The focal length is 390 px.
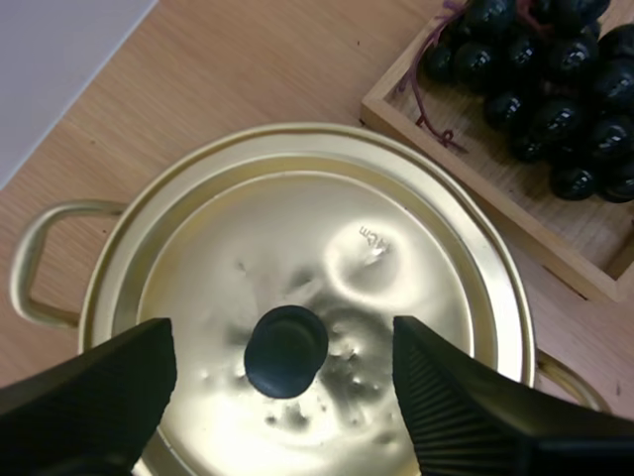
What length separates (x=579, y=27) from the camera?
0.156m

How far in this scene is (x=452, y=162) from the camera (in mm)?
194

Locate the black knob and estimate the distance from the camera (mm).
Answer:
(287, 351), 119 mm

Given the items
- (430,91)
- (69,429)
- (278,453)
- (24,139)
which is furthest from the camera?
(24,139)

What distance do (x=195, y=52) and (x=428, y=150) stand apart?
0.506 ft

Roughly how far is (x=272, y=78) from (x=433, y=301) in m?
0.163

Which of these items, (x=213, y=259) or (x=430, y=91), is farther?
(x=430, y=91)

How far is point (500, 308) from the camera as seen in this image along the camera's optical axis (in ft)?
0.458

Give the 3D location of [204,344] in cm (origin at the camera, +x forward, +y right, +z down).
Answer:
(15.0, -4.7, 4.2)

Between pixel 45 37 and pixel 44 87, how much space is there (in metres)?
0.035

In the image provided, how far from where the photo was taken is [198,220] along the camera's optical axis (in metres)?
0.156

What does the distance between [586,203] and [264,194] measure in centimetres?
17.0

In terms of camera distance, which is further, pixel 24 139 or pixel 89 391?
pixel 24 139

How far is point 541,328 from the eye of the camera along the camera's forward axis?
0.685ft

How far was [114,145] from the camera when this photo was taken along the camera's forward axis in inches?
9.27

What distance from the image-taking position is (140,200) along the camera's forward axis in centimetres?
15.2

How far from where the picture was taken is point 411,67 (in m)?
0.201

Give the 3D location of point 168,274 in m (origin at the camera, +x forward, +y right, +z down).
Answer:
(0.156, -0.063, 0.015)
